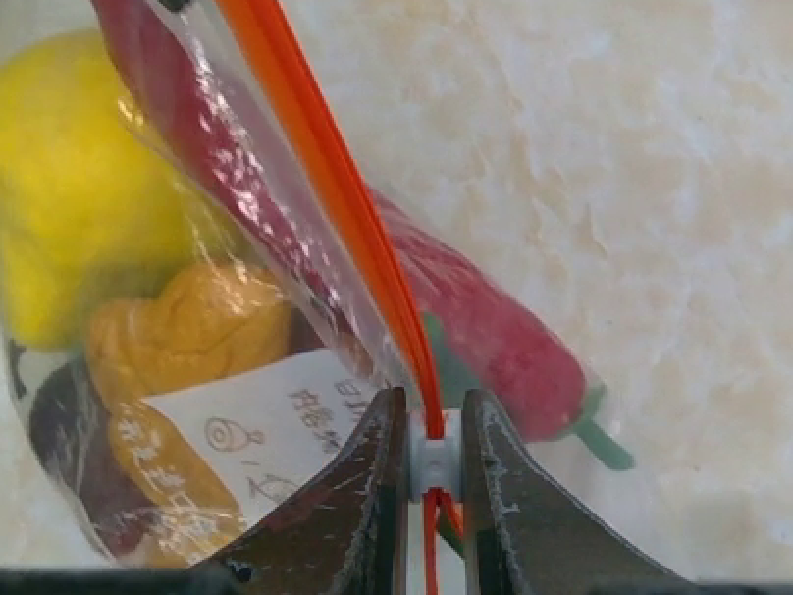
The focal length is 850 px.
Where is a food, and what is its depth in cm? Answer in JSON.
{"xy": [97, 220], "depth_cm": 18.3}
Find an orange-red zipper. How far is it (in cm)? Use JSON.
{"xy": [299, 97], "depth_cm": 14.0}
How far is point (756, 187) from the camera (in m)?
0.44
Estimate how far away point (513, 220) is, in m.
0.40
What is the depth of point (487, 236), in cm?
39.2
